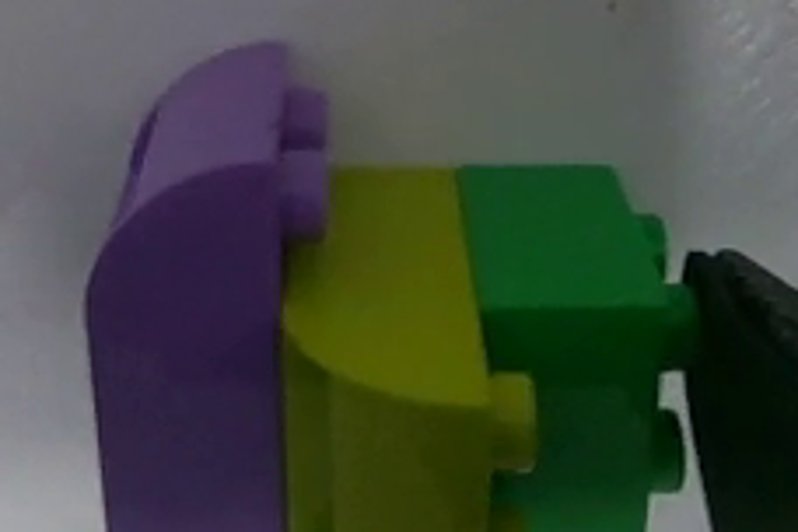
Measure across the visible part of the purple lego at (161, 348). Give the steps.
Actual size ≈ 1.8 cm
Endpoints: (91, 343), (276, 357)
Size in the image = √((276 − 91)² + (357 − 343)²) = 186 px
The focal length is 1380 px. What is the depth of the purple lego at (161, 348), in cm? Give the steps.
Distance = focal length × actual size / size in the image = 1380 × 1.8 / 186 = 13.4 cm
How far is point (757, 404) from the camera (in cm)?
12.6
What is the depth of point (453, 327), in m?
0.129
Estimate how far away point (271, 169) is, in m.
0.126
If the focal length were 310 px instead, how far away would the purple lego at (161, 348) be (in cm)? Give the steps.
Distance = focal length × actual size / size in the image = 310 × 1.8 / 186 = 3.0 cm
